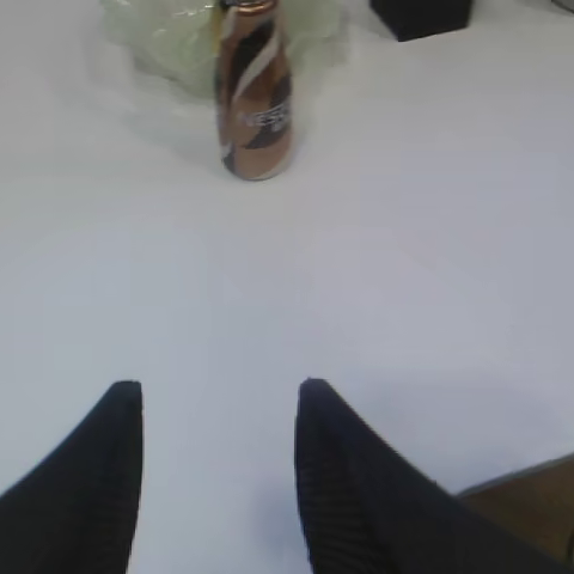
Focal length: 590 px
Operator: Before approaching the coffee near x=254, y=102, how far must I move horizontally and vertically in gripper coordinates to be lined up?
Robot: right: 28 mm, up: 33 mm
